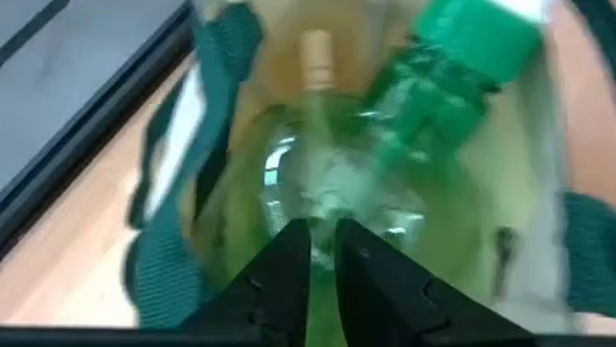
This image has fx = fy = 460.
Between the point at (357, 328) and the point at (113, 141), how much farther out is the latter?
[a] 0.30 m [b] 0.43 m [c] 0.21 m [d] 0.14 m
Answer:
[c]
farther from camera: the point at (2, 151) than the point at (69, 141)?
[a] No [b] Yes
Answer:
[b]
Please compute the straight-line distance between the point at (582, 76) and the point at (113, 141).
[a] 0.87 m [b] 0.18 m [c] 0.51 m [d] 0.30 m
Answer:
[d]
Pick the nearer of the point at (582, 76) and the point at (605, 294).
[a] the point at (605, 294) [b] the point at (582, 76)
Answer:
[a]
